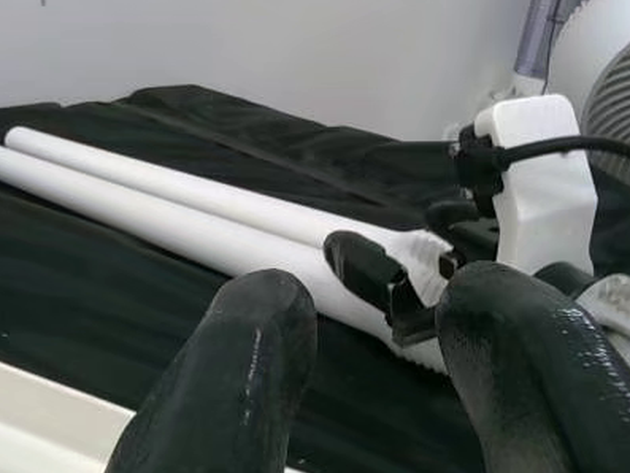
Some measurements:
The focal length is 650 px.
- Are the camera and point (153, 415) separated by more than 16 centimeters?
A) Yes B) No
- B) No
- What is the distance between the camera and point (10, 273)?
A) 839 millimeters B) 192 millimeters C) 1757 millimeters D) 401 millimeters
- D) 401 millimeters
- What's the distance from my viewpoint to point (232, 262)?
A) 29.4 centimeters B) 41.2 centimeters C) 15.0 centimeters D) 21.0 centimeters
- B) 41.2 centimeters
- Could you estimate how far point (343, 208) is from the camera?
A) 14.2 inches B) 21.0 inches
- B) 21.0 inches
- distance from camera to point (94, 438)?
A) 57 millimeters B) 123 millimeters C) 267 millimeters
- C) 267 millimeters
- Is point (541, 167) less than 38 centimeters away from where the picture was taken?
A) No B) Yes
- B) Yes
